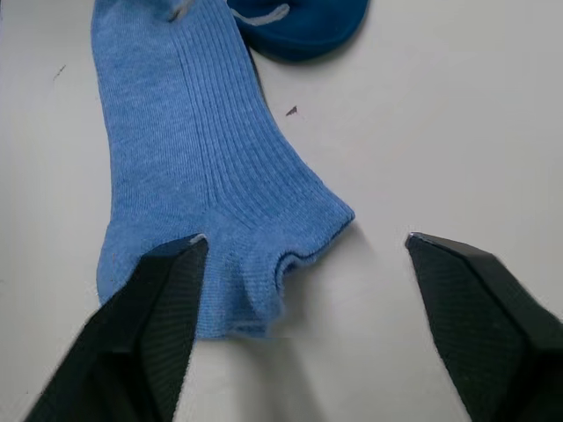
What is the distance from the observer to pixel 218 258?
13.1cm

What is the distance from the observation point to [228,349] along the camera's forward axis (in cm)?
12.7

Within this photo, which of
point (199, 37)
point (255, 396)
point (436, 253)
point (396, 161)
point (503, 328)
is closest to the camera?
point (503, 328)

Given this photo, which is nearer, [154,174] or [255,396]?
[255,396]

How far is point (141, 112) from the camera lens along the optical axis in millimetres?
174

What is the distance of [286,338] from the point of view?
12.6 cm

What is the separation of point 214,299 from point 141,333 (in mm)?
67

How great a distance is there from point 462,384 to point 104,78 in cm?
20.3

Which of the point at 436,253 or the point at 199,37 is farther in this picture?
the point at 199,37

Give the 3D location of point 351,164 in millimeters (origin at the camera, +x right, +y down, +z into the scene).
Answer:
(31, -20, 150)

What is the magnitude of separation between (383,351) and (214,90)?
0.453 ft

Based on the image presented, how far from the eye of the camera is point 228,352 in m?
0.13

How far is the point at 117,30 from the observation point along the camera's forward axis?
0.630 ft

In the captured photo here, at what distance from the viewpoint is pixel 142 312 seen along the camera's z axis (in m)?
0.06

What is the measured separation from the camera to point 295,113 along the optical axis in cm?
16.7

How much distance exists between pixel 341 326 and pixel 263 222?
0.05m

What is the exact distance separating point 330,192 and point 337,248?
2.2 cm

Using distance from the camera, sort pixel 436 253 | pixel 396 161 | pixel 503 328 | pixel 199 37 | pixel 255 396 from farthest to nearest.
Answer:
pixel 199 37
pixel 396 161
pixel 255 396
pixel 436 253
pixel 503 328

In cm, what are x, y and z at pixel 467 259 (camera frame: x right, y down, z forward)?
(4.1, 1.1, 7.4)

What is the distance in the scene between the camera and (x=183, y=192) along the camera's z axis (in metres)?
0.15

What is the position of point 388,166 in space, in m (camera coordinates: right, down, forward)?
(0.047, -0.019, 0.147)

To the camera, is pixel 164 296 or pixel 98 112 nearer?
pixel 164 296

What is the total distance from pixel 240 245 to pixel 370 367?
6.3 cm
